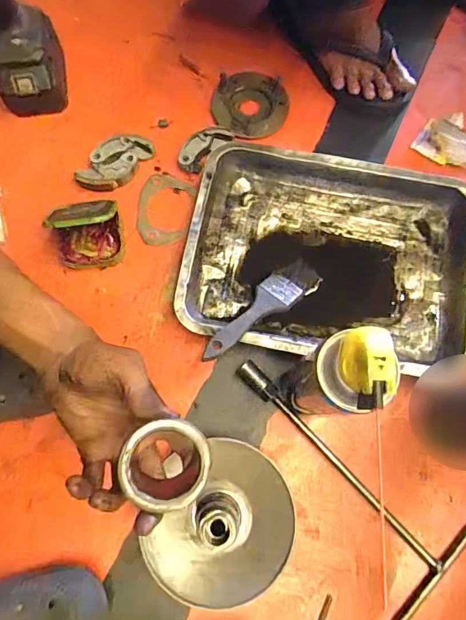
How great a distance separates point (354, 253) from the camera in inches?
21.68

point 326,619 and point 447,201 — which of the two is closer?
point 326,619

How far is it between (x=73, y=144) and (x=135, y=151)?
0.522 ft

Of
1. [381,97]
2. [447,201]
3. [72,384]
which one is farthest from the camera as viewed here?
[381,97]

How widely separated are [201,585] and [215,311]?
29.0 cm

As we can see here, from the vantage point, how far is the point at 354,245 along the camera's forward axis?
0.555 metres

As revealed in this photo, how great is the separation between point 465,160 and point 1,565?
743 millimetres

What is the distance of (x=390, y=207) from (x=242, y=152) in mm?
208

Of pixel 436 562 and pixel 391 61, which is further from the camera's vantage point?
pixel 391 61

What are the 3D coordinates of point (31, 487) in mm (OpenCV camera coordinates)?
(-227, 200, 478)

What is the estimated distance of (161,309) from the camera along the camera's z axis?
1.762 feet

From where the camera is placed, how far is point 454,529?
0.457m

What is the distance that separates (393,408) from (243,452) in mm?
182

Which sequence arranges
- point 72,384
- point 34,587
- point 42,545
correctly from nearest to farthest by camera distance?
point 72,384
point 34,587
point 42,545

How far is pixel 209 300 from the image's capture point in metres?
0.528

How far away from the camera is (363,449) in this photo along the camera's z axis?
488 mm

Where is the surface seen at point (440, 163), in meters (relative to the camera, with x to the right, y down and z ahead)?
(0.289, -0.204, 0.592)

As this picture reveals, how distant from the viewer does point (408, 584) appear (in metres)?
0.440

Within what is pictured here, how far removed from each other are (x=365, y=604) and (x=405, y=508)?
105 mm

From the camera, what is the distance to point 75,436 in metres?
0.333

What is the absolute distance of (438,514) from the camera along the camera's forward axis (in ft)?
1.520

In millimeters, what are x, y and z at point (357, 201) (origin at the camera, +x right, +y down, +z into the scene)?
(164, -144, 562)

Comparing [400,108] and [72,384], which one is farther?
[400,108]
